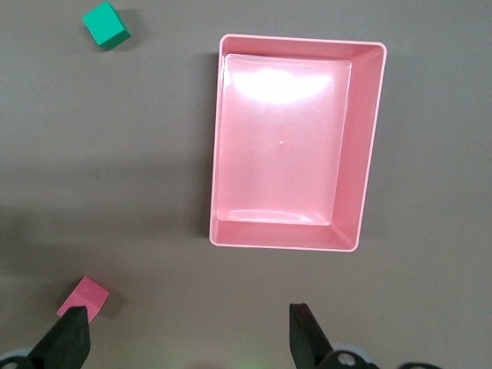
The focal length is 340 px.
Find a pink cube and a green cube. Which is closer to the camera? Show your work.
Pink cube: at (89, 294), depth: about 61.9 cm
Green cube: at (108, 31), depth: about 53.1 cm
Depths: 53.1 < 61.9
Answer: green cube
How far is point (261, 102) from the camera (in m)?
0.599
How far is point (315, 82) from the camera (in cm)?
59.0
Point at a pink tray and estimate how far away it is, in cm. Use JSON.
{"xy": [296, 110], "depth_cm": 60.1}
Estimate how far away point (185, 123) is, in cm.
60.9
